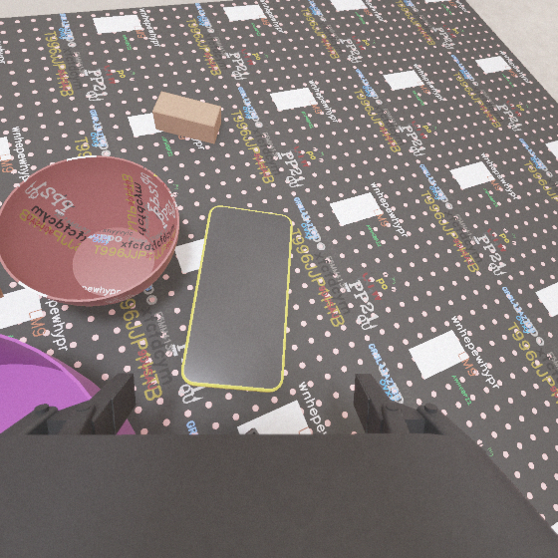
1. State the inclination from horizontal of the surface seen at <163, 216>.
Approximately 67°.
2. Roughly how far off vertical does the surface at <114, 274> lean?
Approximately 90°.
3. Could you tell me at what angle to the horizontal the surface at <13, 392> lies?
Approximately 0°.
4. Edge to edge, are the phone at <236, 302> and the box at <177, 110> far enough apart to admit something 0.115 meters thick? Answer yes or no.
No.
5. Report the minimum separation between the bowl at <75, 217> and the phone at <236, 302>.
Approximately 0.029 meters.
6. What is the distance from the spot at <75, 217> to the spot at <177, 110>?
Approximately 0.141 meters.
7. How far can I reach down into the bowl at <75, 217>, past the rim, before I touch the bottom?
Approximately 0.057 meters.
